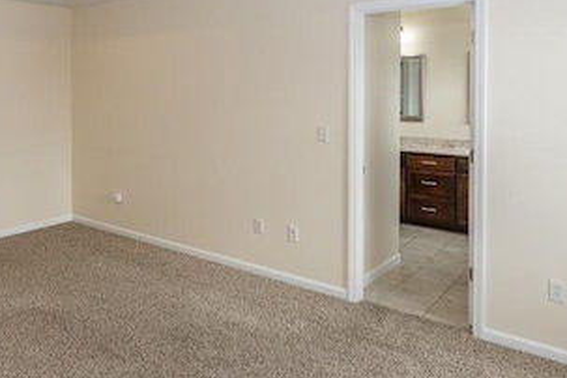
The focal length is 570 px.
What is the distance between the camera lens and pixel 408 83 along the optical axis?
7.23 metres

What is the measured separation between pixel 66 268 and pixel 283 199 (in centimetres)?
195

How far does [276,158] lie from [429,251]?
6.55 ft

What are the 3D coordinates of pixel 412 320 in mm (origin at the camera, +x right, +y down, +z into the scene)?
(824, 882, 4034)

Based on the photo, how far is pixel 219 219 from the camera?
503cm

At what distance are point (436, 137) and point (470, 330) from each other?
3603 mm

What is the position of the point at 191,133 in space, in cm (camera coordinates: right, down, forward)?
(-84, -50, 511)

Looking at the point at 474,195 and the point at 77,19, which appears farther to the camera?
the point at 77,19

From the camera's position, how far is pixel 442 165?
6.55 meters

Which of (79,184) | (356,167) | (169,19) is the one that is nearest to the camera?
(356,167)

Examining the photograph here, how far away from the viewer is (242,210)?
16.0 feet

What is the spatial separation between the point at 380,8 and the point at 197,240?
249 centimetres

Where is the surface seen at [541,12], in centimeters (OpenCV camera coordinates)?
(136, -96, 349)

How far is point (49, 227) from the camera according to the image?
5.95 m

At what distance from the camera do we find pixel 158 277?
4.59m

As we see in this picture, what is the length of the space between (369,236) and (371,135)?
2.61 feet

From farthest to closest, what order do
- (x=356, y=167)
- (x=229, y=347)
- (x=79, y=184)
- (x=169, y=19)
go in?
(x=79, y=184)
(x=169, y=19)
(x=356, y=167)
(x=229, y=347)

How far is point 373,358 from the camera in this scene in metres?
3.44

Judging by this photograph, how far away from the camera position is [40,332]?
3.40 m

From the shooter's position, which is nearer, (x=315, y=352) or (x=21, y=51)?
(x=315, y=352)

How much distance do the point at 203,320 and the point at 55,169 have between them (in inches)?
125

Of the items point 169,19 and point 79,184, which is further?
point 79,184

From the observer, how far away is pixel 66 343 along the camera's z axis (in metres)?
3.28
